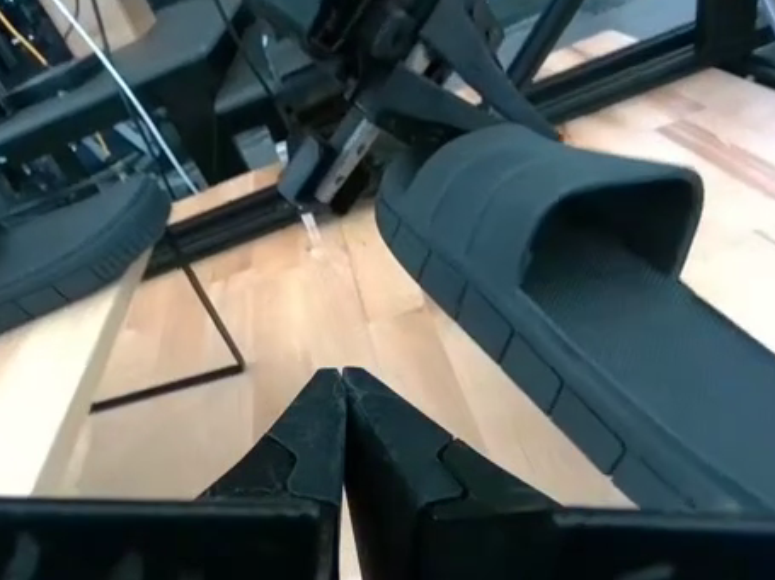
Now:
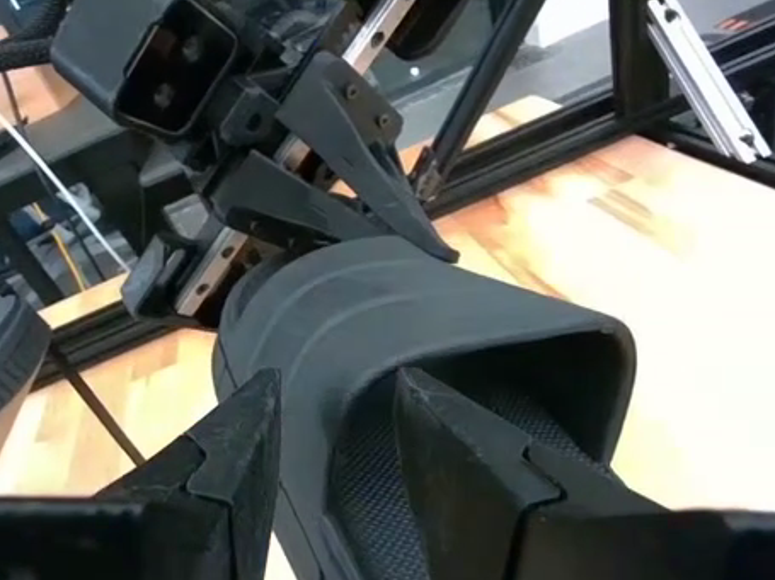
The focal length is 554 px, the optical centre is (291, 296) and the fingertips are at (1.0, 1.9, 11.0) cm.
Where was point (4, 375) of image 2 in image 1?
[140, 231]
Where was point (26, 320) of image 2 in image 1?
[155, 191]
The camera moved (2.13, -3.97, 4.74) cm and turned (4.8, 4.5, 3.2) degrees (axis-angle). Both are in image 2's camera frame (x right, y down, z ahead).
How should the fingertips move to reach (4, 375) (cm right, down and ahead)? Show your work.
Same point in image 1: (140, 231)
Lens distortion: small
Corrected for the turn = (140, 231) rotated by (-4.8, -4.5, -3.2) degrees = (91, 287)
Shift in y = 287 - 375 = -88 px
Pixels from centre = 287 - 296 = -9 px
Depth = (focal length * move down - pixels from centre * move ahead) / shift = (554 * (-3.97) - (-9) * 4.74) / (-88) = (-2199.38 - (-42.66)) / (-88) = -2156.72 / (-88) = 24.5 cm
Right of the camera = (x - centre x) * depth / focal length = (4 - 291) * 24.5 / 554 = -12.7 cm
Down from the camera = (y - centre y) * depth / focal length = (375 - 296) * 24.5 / 554 = 3.5 cm
Offset = (right, down, depth) - fingertips = (-12.7, 3.5, 24.5) - (1.0, 1.9, 11.0) = (-13.7, 1.6, 13.5) cm
Is that point where the fingertips would close? no
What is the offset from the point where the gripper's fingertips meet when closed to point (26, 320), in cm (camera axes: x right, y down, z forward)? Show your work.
Same point in image 1: (155, 191)
Lens distortion: small
Corrected for the turn = (155, 191) rotated by (-4.8, -4.5, -3.2) degrees = (105, 246)
Shift in x = 105 - 26 = 79 px
Pixels from centre = 105 - 291 = -186 px
Depth = (focal length * move right - pixels from centre * move ahead) / shift = (554 * 2.13 - (-186) * 4.74) / 79 = (1180.02 - (-881.64)) / 79 = 2061.66 / 79 = 26.1 cm
Right of the camera = (x - centre x) * depth / focal length = (26 - 291) * 26.1 / 554 = -12.5 cm
Down from the camera = (y - centre y) * depth / focal length = (320 - 296) * 26.1 / 554 = 1.1 cm
Offset = (right, down, depth) - fingertips = (-12.5, 1.1, 26.1) - (1.0, 1.9, 11.0) = (-13.5, -0.8, 15.1) cm
Is that point where the fingertips would close? no
